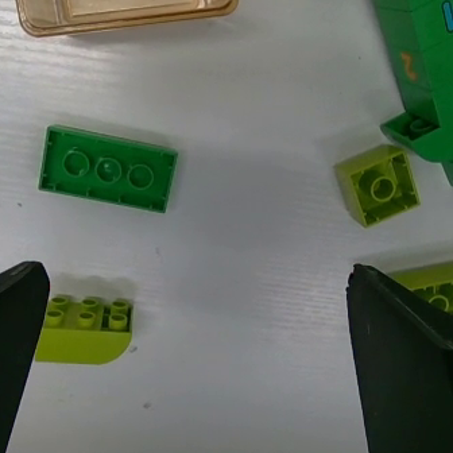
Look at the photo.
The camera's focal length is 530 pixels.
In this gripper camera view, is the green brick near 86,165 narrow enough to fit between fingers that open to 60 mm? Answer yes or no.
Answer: Yes
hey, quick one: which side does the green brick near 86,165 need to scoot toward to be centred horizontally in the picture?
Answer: right
